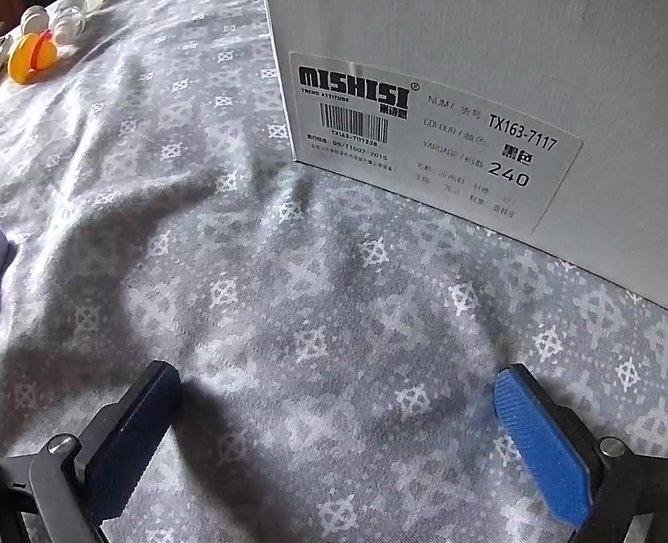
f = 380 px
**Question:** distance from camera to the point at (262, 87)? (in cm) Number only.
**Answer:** 21

